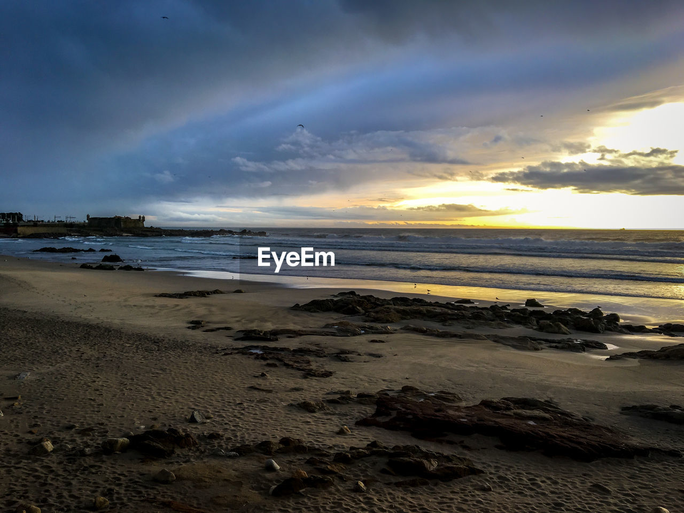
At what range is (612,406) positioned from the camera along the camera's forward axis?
17.5 ft

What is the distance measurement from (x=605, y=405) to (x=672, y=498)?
2168 millimetres

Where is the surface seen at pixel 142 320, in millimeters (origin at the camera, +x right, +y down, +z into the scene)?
(-4732, 1531, 10031)

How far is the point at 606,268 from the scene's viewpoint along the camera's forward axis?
25719 mm

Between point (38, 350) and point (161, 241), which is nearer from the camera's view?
point (38, 350)

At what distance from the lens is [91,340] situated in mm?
7695

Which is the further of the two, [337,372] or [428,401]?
[337,372]

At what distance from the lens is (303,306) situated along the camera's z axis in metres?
12.5

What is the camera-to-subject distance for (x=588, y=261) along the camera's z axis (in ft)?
98.9

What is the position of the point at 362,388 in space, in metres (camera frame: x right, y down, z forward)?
(0.27, 1.81, 5.77)

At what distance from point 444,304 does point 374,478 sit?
1019 centimetres

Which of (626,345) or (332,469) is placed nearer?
(332,469)

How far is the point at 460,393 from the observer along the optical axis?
18.9ft

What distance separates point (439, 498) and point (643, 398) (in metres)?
4.08

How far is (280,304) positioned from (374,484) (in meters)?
10.3

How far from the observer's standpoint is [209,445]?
3889mm

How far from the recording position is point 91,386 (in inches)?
208

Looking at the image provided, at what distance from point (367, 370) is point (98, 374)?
3.86 meters

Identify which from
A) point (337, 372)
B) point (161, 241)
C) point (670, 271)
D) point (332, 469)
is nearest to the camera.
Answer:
point (332, 469)

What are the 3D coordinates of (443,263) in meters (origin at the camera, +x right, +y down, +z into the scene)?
(7.07, 0.50, 29.45)

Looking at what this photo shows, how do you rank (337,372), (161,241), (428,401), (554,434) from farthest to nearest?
(161,241) > (337,372) > (428,401) > (554,434)

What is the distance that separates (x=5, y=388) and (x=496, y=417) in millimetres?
5758

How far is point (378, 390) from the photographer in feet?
18.6
